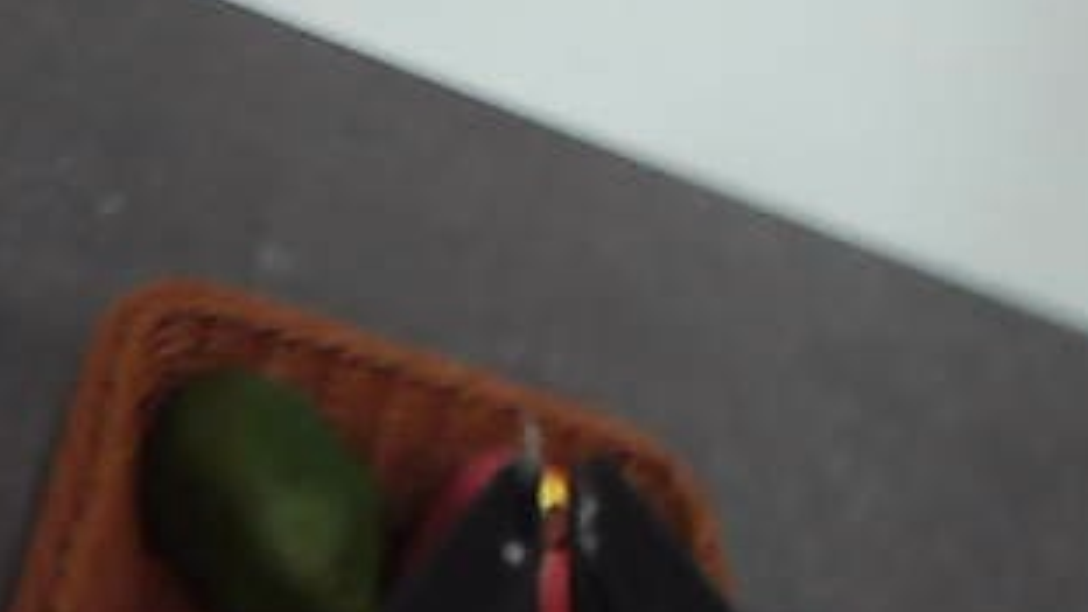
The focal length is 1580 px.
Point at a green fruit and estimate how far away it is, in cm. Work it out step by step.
Pixel: (264, 512)
Edge pixels: (187, 579), (344, 445)
Size in the image = √((344 − 187)² + (579 − 445)²) = 206 px
Real size ≈ 5.5 cm
Distance from the camera = focal length × real size ÷ size in the image = 1580 × 5.5 ÷ 206 = 42.2 cm
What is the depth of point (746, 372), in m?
0.71
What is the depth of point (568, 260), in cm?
72.2
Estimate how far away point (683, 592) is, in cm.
10.1
